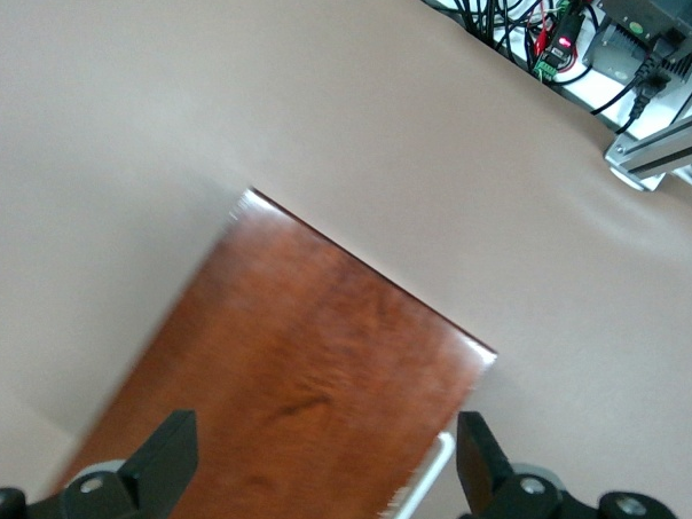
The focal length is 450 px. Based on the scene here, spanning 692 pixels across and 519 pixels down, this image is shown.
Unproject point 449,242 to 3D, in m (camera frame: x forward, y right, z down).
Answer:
(0.598, 0.140, -0.023)

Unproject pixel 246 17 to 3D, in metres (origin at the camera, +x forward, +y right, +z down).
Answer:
(0.613, -0.136, -0.332)

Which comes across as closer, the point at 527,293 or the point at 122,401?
the point at 122,401

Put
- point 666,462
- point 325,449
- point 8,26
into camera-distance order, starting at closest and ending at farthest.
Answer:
point 325,449 < point 666,462 < point 8,26

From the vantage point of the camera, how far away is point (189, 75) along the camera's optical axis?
2.005 ft

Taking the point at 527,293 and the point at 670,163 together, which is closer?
the point at 670,163

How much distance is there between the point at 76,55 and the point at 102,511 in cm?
69.1

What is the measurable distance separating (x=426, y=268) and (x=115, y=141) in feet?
1.50

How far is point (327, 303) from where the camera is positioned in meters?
0.38

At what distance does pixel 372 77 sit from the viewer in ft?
1.99

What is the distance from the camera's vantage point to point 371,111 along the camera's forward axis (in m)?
0.61

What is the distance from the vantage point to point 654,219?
595 mm

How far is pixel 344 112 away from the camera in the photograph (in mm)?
606

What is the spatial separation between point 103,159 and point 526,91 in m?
0.58

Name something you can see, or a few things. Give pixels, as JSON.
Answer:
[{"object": "handle", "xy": [421, 486]}]

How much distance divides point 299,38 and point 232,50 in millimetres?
94

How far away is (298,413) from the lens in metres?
0.38

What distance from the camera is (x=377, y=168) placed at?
60.3 centimetres
